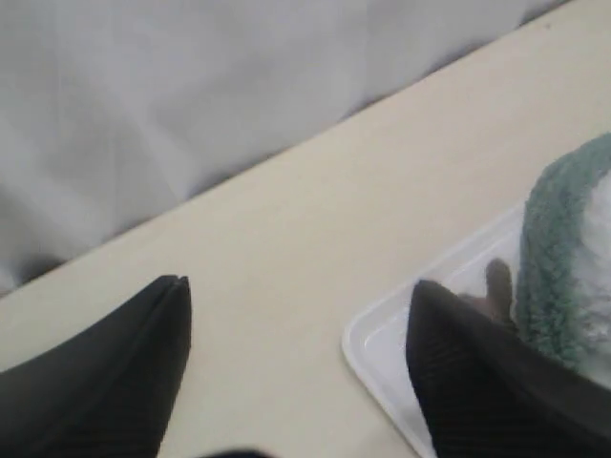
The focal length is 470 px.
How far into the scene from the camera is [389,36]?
0.527 meters

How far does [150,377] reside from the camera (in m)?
0.094

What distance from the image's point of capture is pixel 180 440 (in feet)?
1.167

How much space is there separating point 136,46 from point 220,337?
9.92 inches

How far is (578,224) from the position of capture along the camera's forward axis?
223 millimetres

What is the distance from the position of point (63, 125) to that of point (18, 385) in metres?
0.375

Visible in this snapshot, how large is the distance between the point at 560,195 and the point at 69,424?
0.762 feet

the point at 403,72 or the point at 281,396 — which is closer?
the point at 281,396

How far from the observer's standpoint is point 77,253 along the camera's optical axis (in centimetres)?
48.6

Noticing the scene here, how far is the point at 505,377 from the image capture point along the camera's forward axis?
0.072 meters

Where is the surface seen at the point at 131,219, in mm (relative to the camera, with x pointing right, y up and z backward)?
(-181, -13, -495)

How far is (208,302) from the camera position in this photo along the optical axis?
43.0cm

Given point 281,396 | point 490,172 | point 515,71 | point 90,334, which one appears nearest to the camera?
point 90,334

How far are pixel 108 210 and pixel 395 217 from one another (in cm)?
28.5

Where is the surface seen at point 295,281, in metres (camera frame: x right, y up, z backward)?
(-0.007, -0.067, -0.429)

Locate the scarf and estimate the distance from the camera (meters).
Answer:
(563, 248), 0.224 meters

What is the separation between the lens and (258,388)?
14.58 inches

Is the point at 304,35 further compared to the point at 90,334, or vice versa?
the point at 304,35
